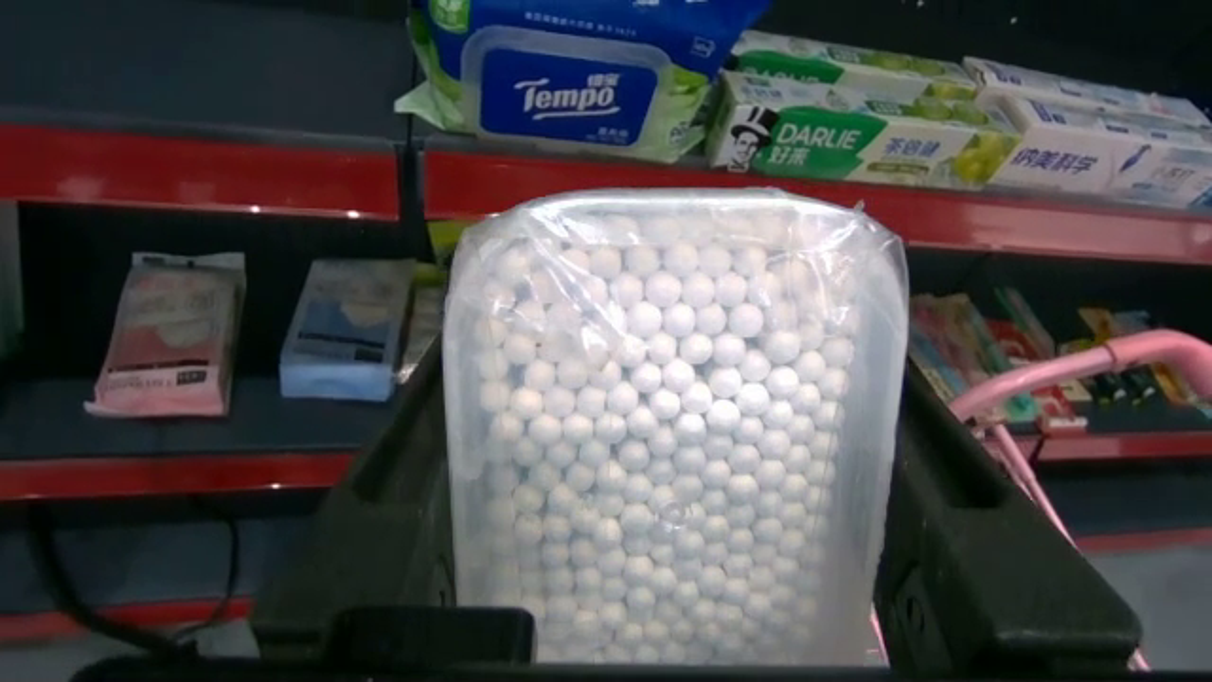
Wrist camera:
For this photo, is the green pack seen at [798, 129] or the blue pack seen at [582, 74] closer to the camera? The blue pack.
Measure the width of the green pack seen at [798, 129] from the image. In centimetres, please. About 5.5 centimetres.
